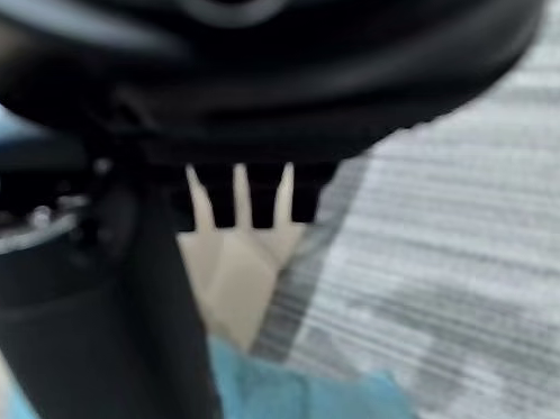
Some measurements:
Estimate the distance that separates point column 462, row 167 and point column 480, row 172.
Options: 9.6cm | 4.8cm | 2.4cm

2.4cm

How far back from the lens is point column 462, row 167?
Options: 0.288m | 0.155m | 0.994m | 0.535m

0.535m

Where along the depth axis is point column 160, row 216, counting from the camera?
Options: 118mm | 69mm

69mm

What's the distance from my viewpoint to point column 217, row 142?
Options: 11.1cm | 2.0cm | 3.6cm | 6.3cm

6.3cm

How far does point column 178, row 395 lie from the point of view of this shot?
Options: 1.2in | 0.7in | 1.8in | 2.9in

2.9in

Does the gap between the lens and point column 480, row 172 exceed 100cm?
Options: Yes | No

No

